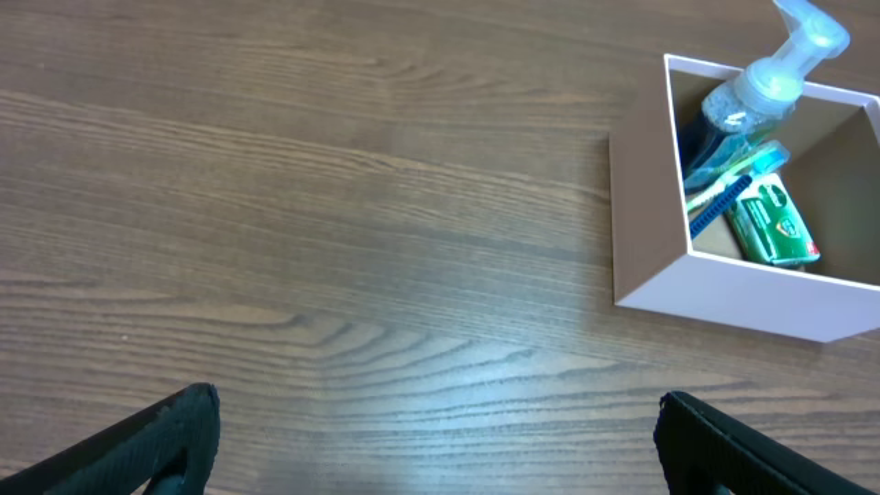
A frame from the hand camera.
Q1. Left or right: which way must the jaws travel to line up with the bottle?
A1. right

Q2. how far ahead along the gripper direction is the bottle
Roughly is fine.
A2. 28 centimeters

